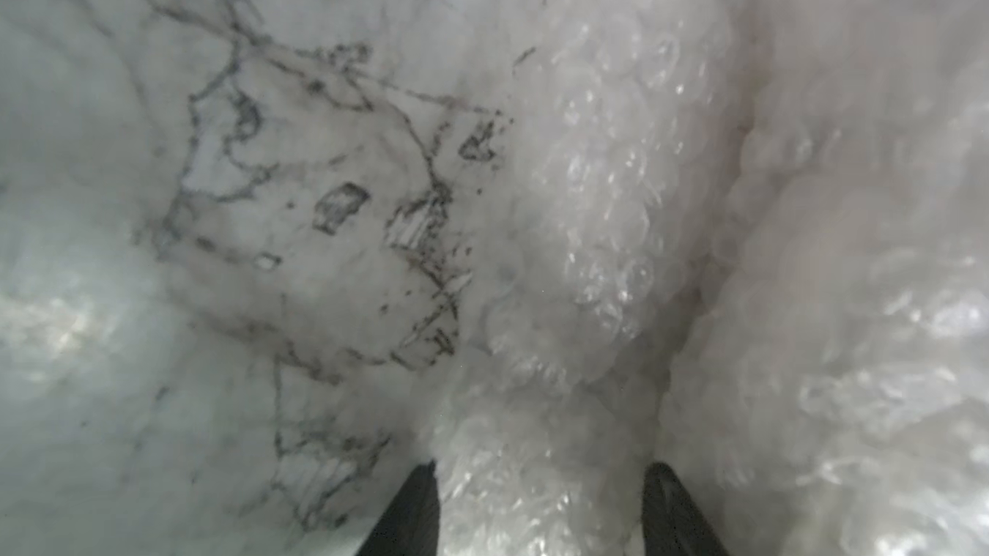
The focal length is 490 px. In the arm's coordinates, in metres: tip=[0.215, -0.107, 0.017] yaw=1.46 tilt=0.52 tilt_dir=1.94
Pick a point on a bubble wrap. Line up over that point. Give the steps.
Bubble wrap: at (628, 86)
Going straight down, the gripper lands at: (506, 459)
Offset right in the image ≈ 0.027 m
Offset up in the image ≈ 0.070 m
Image right, in the arm's axes = (cos(yaw), sin(yaw)) = (cos(1.46), sin(1.46)) = (0.111, 0.994)
Image up, in the arm's axes = (-sin(yaw), cos(yaw)) = (-0.994, 0.111)
Move = offset right × image right + offset up × image up = 0.027 × (0.111, 0.994) + 0.070 × (-0.994, 0.111) = (-0.067, 0.035) m
Goal = tip + move = (0.215, -0.107) + (-0.067, 0.035) = (0.148, -0.072) m
Length of the move = √((-0.067)² + 0.035²) = 0.076 m
Lined up before moving (within 0.02 m)? 0.076 ≥ 0.02, so no
